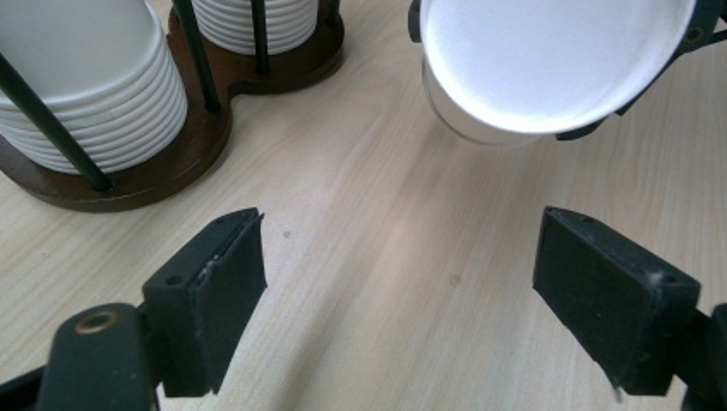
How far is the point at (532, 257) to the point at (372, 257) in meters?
0.086 m.
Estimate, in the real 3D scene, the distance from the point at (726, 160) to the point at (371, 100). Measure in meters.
0.257 m.
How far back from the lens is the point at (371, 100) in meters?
0.232 m.
